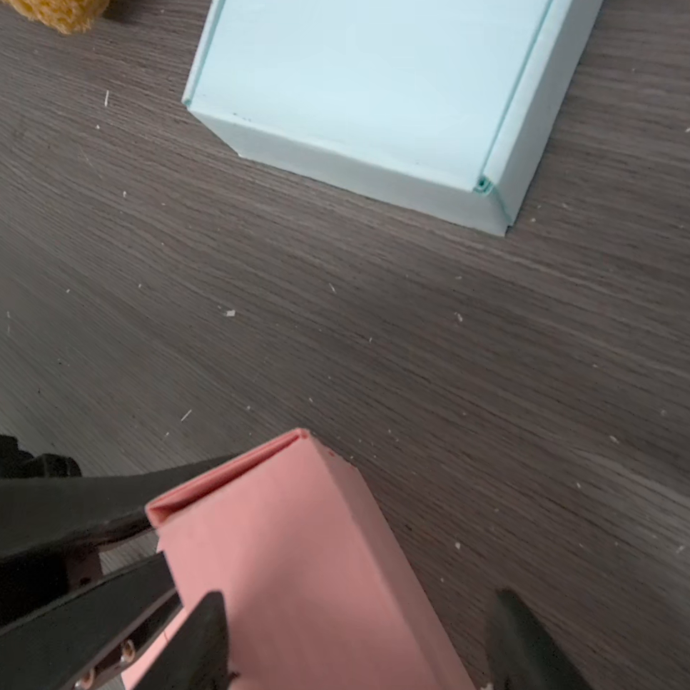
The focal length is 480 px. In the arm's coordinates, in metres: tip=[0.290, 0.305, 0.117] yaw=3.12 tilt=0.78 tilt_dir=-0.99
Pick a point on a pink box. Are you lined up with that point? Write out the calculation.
Pink box: pixel (351, 686)
Where the gripper would land if it went straight down: (361, 610)
Gap right in the image ≈ 0.000 m
Gap up in the image ≈ -0.011 m
Image right, in the arm's axes = (cos(yaw), sin(yaw)) = (cos(3.12), sin(3.12)) = (-1.000, 0.022)
Image up, in the arm's axes = (-sin(yaw), cos(yaw)) = (-0.022, -1.000)
Move = gap right · image right + gap up · image up = 0.000 · (-1.000, 0.022) + (-0.011) · (-0.022, -1.000) = (0.000, 0.011) m
Target = tip + move = (0.290, 0.305) + (0.000, 0.011) = (0.290, 0.316) m
Distance to move = √(0.000² + 0.011²) = 0.011 m
Lined up (within 0.02 m)? 0.011 < 0.02, so yes
